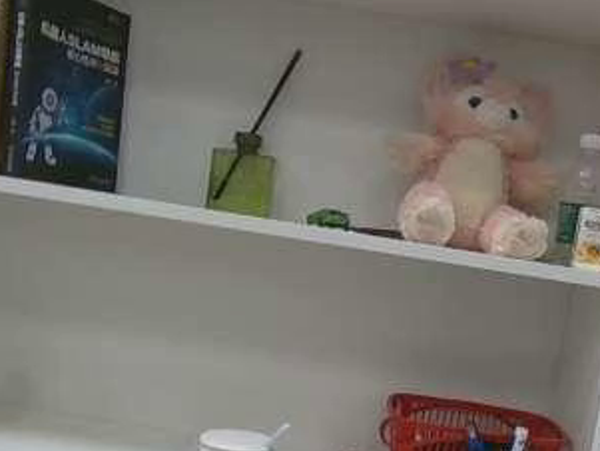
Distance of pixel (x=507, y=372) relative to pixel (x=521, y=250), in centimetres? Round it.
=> 27 cm
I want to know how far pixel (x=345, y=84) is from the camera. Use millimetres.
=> 1175 mm
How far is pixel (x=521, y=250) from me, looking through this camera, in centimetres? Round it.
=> 96 cm
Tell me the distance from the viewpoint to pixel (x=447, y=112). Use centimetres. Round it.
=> 108 cm
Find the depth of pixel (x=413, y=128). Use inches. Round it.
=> 46 in
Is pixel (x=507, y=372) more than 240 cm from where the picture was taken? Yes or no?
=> No
